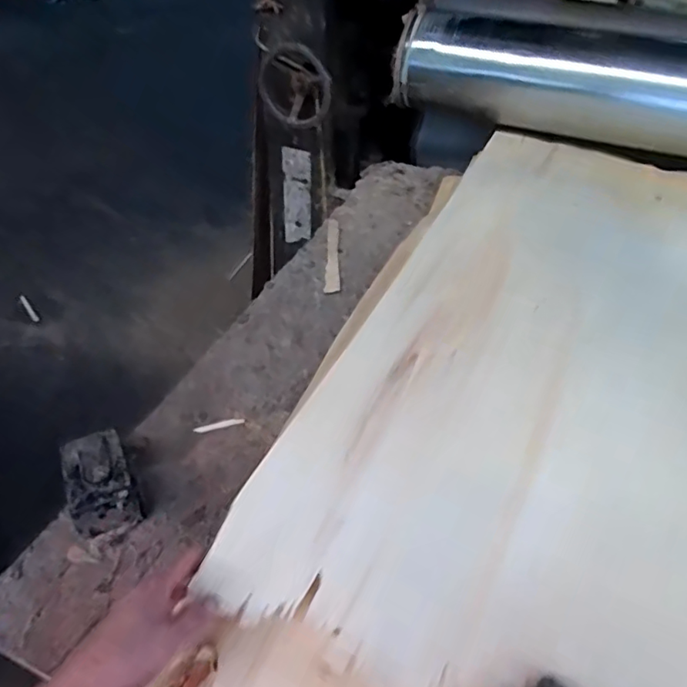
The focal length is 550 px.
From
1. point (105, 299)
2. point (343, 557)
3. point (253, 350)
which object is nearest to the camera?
point (343, 557)

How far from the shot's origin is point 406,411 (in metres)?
0.609

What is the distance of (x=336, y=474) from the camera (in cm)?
54.4

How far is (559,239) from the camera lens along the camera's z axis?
2.893ft

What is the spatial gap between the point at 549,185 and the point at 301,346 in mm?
580

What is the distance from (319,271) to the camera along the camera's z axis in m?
1.014

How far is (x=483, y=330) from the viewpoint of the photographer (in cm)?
70.7

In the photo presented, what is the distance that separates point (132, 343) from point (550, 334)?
1.676 m

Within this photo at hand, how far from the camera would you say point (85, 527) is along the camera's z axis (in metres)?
0.615

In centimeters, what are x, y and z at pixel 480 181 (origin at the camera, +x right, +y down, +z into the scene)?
(25.4, -30.2, 101.5)

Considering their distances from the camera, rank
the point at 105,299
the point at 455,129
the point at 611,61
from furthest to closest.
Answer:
the point at 105,299, the point at 455,129, the point at 611,61

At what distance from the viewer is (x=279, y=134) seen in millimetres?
1242

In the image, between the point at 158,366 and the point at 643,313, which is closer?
the point at 643,313

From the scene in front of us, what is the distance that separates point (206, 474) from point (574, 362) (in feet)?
1.574

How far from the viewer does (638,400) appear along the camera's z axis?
25.12 inches

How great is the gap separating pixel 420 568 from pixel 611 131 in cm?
108.1

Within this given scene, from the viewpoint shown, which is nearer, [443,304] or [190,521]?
[190,521]

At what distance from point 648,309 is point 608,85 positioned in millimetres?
610

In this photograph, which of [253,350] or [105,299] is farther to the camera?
[105,299]

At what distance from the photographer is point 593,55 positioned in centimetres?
112.8

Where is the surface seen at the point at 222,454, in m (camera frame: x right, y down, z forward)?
(-0.160, 0.148, 0.723)

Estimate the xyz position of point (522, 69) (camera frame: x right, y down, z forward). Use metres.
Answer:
(0.379, -0.579, 1.154)

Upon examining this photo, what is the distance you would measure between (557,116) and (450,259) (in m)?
0.598
